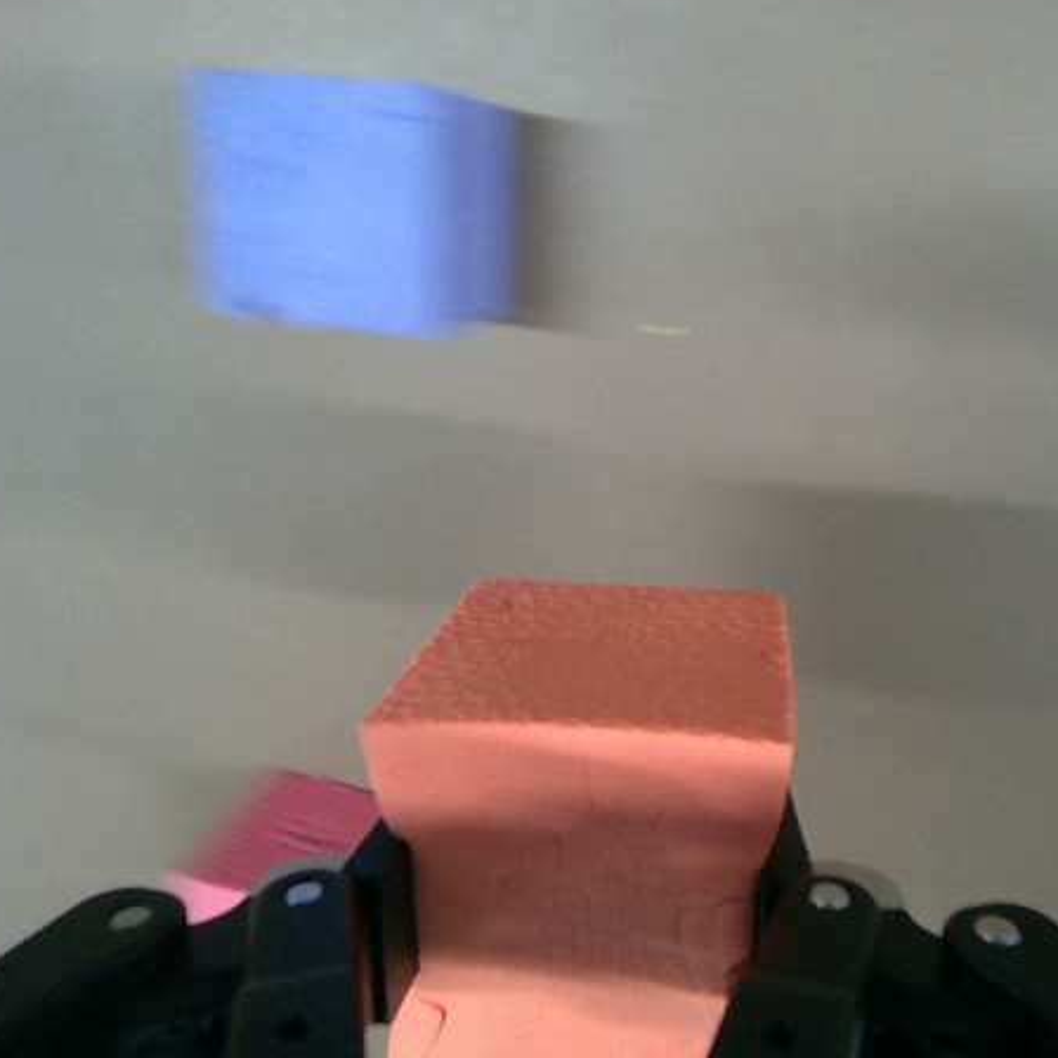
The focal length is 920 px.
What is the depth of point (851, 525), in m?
0.288
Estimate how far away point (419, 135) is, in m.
0.207
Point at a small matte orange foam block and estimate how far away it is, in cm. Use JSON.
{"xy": [582, 749], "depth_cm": 12.1}
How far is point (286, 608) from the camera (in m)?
0.328
